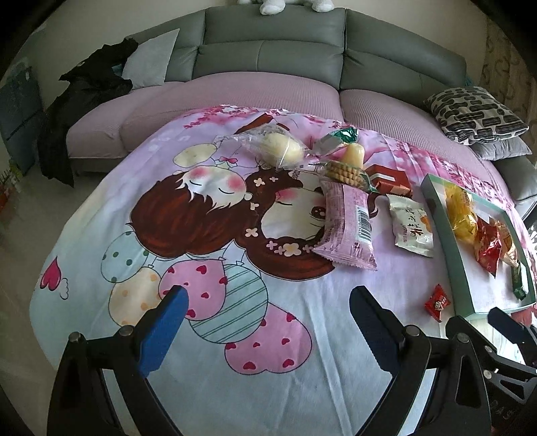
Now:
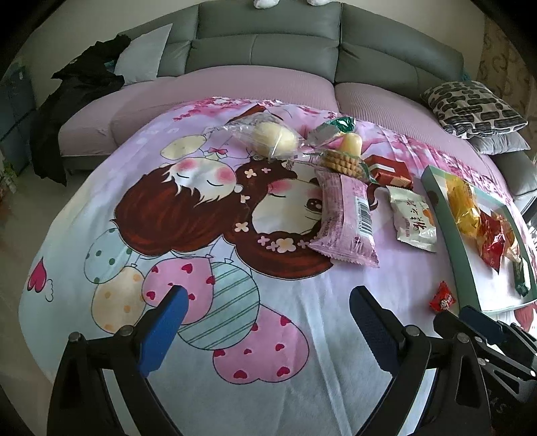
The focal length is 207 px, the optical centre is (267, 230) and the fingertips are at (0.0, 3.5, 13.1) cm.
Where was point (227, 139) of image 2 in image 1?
[236, 148]
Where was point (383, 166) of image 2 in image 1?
[384, 176]
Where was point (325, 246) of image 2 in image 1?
[327, 250]
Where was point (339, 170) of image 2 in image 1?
[342, 180]
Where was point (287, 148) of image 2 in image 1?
[293, 158]
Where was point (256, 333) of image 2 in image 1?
[264, 328]
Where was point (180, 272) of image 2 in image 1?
[194, 273]
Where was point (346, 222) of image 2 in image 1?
[347, 229]
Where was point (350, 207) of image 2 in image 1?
[351, 215]
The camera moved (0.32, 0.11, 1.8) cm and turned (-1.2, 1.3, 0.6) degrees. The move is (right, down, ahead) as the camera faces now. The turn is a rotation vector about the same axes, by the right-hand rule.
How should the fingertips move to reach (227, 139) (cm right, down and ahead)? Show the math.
Match in image 1: (236, 148)
Lens distortion: small
Without the rotation = (236, 148) rotated by (1.2, -1.3, -0.6) degrees = (230, 143)
Shift in y = 143 − 139 = 4 px, too small to triangulate
Estimated depth ≈ 26.9 cm
Right of the camera ≈ -5.8 cm
Down from the camera ≈ -13.0 cm
Offset = (right, down, depth) − fingertips = (-5.8, -13.0, 26.9) − (0.0, 3.5, 13.1) = (-5.8, -16.5, 13.8) cm
Would the fingertips close on that exact spot? no
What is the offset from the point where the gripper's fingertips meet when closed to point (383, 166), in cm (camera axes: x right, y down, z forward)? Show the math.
Match in image 1: (384, 176)
Lens distortion: too large to triangulate
Estimated depth ≈ 22.8 cm
Right of the camera ≈ 15.0 cm
Down from the camera ≈ -8.3 cm
Offset = (right, down, depth) − fingertips = (15.0, -8.3, 22.8) − (0.0, 3.5, 13.1) = (15.0, -11.8, 9.7) cm
Would the fingertips close on that exact spot? no
